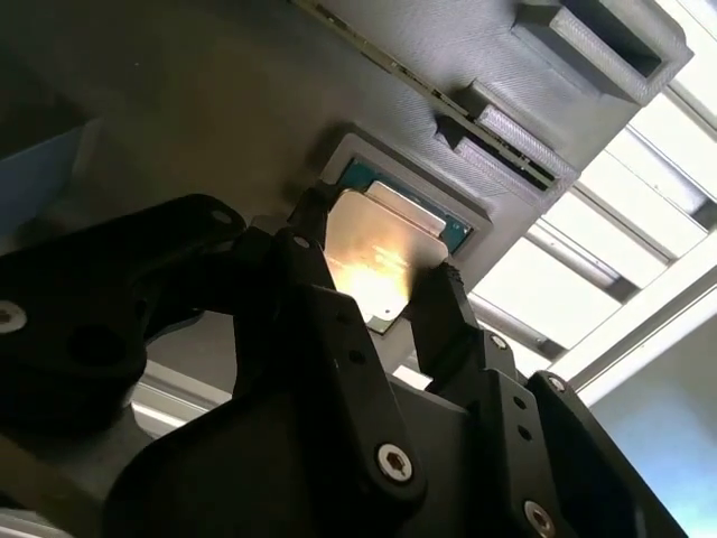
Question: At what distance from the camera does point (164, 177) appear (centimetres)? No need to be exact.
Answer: Estimated at 15cm.

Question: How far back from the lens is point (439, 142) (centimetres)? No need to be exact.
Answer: The camera is 14cm from point (439, 142).

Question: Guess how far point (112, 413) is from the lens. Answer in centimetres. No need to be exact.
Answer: That's 6cm.

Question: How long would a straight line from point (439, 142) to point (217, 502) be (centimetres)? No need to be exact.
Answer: It comes to 12cm.

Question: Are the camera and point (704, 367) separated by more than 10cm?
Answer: yes

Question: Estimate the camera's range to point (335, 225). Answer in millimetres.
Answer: I'd say 139mm.

